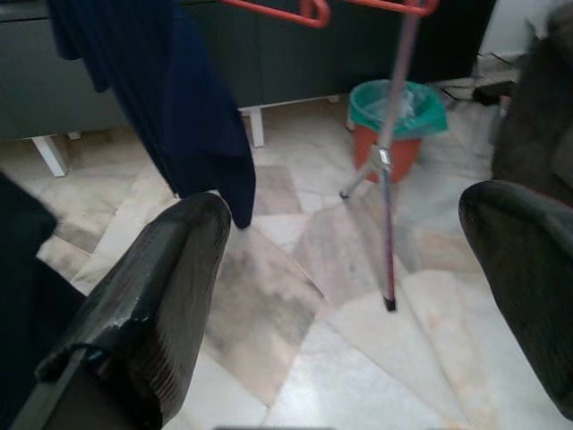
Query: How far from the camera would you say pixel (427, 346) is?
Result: 81.4 centimeters
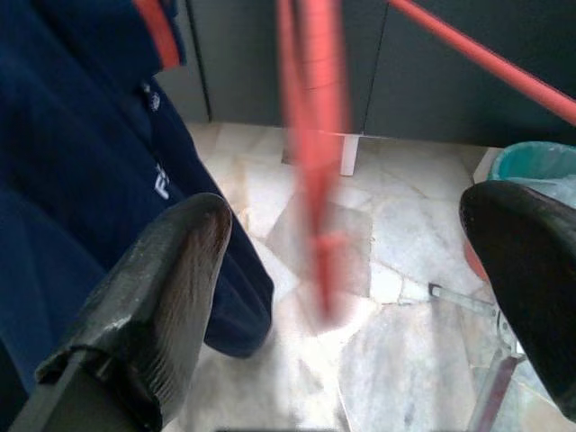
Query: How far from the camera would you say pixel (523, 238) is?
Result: 7.7 centimeters
